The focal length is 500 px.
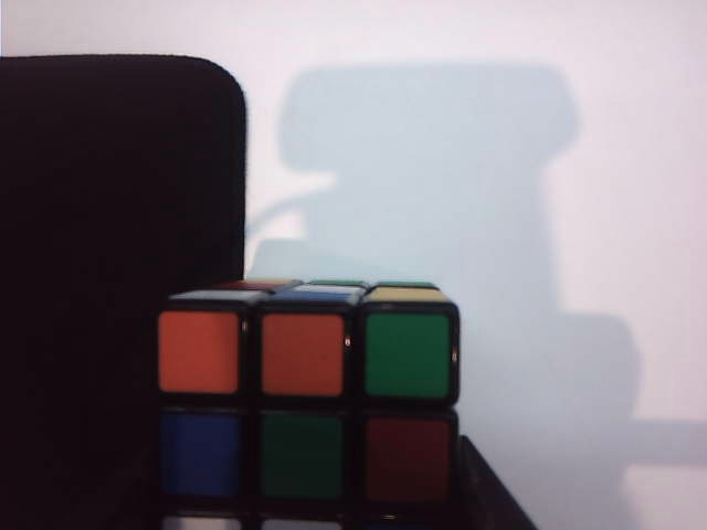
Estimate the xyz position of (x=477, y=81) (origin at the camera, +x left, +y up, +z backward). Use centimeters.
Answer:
(-3.4, 5.3, -14.5)

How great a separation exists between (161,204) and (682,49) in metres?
0.16

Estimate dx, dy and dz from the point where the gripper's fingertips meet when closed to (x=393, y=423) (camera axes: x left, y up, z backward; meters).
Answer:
(-0.015, 0.008, 0.003)

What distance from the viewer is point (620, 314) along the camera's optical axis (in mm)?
145

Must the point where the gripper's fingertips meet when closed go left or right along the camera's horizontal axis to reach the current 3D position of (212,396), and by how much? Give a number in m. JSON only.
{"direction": "left", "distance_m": 0.019}

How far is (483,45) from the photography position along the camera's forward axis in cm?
14.5

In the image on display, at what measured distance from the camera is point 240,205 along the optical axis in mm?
149

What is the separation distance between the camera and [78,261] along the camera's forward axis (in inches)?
6.01

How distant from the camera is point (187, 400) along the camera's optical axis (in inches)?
3.71

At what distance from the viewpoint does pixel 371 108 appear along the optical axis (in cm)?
14.8

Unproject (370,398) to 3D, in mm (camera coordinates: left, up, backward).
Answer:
(-2, -25, -93)

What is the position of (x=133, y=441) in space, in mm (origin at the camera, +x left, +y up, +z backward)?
(69, -54, -153)

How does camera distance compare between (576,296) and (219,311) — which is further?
(576,296)

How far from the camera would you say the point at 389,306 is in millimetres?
93

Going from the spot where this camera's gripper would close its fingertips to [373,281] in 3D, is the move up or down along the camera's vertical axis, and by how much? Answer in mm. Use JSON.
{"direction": "up", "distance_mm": 32}

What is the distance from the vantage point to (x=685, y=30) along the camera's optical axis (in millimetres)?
141

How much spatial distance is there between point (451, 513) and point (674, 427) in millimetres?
91

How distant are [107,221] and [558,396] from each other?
14.3 centimetres

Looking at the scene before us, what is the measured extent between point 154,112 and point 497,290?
114 mm

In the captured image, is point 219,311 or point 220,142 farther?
point 220,142

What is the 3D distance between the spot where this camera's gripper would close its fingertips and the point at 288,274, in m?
0.07

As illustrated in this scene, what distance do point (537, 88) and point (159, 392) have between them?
0.412ft

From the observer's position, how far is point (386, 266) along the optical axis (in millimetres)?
149

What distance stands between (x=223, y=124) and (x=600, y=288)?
11.9 centimetres

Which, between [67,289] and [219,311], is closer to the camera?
[219,311]
